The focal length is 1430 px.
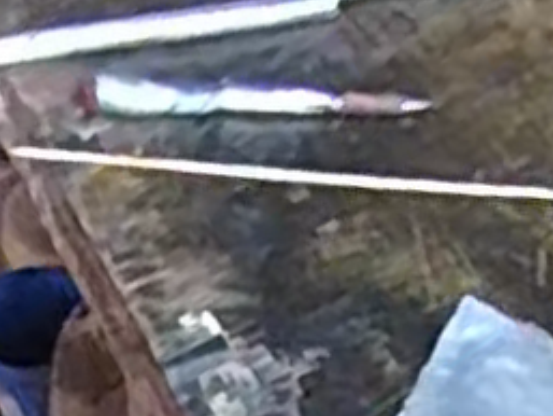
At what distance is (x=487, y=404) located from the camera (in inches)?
18.92

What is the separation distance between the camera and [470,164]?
1.814 ft

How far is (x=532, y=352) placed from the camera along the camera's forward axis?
19.34 inches

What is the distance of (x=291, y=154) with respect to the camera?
0.552 m

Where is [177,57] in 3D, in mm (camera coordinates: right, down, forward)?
(-40, -60, 574)

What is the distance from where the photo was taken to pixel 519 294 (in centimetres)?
51.9

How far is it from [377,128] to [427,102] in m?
0.025

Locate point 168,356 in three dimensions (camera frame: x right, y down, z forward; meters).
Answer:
(-0.036, 0.050, 0.484)

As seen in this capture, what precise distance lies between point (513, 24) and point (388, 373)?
0.607 ft

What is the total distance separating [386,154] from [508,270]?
0.066 m

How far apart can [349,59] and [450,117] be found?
4.8cm

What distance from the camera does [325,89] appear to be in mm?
566

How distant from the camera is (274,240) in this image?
0.523 metres

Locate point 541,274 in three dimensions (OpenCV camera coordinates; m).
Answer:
(0.093, 0.024, 0.525)

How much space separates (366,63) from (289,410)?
0.167 meters

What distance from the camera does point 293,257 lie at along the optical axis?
519 mm

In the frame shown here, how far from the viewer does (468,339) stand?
1.617ft

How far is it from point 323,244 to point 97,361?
1.166 ft
